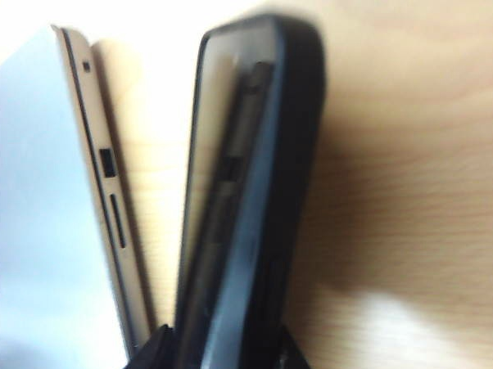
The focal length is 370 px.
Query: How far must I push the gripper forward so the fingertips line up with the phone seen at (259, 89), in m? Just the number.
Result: 0.014
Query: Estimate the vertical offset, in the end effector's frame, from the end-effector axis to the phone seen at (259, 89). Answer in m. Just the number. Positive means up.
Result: 0.060
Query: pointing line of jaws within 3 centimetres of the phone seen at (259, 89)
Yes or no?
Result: no
